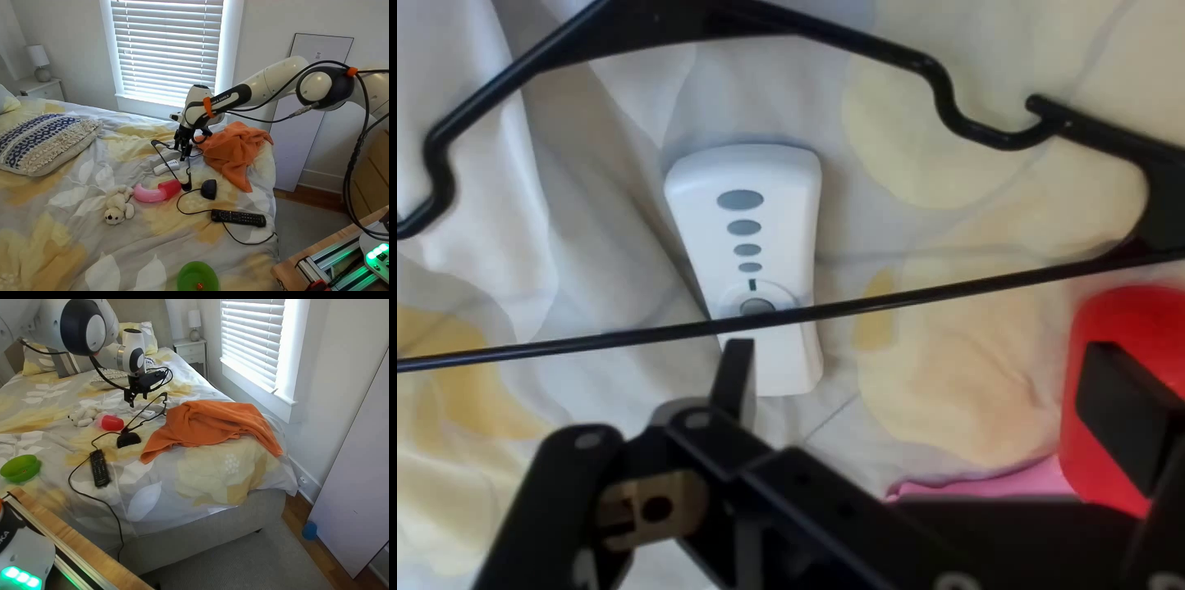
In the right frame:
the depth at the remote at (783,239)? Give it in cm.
About 23.8cm from the camera.
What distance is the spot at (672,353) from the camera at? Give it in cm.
Roughly 28.5cm.
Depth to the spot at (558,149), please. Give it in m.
Maybe 0.228m.
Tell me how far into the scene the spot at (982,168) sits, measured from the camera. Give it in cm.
Close to 22.9cm.
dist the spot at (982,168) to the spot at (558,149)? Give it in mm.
161mm or so.
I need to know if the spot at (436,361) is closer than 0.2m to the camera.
No.
